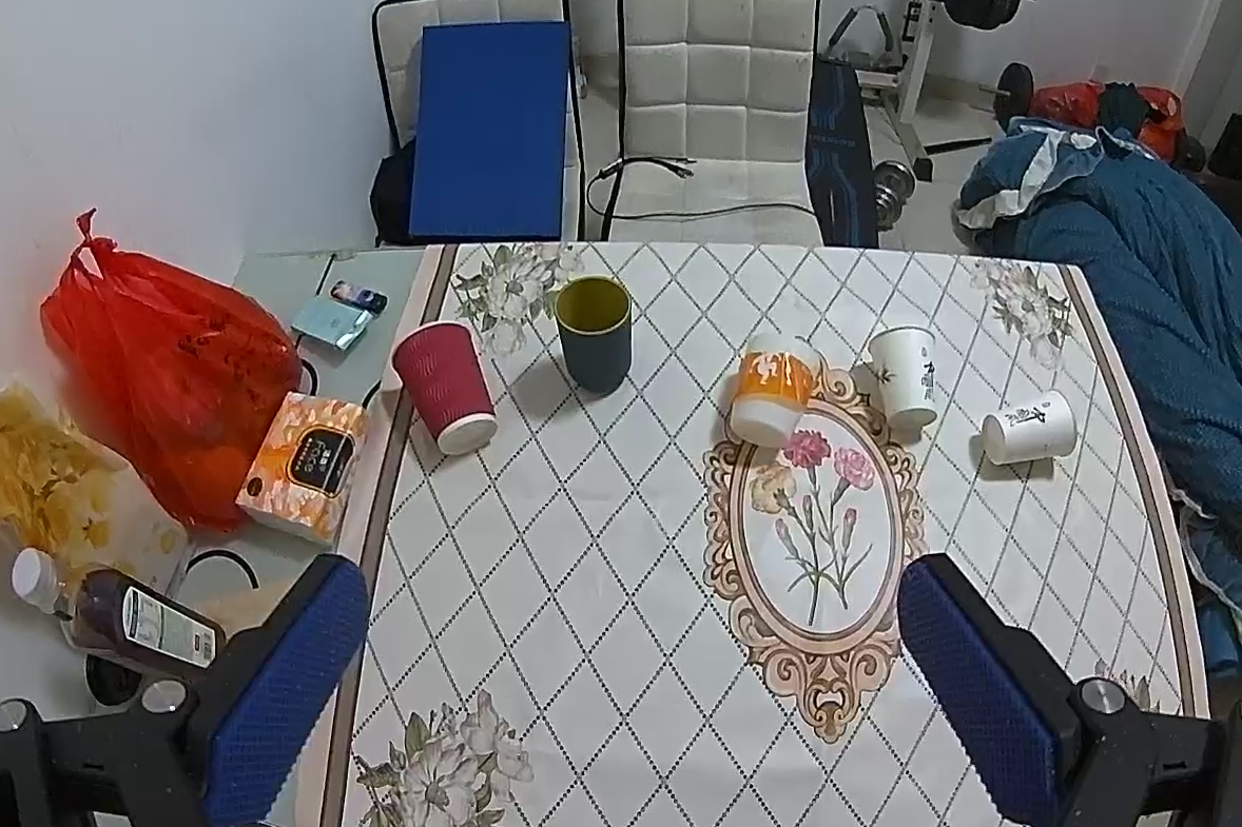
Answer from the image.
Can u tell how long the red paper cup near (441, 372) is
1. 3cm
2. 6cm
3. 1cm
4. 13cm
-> 4
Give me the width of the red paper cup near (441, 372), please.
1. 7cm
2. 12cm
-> 1
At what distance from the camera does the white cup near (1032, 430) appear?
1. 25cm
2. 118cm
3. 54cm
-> 3
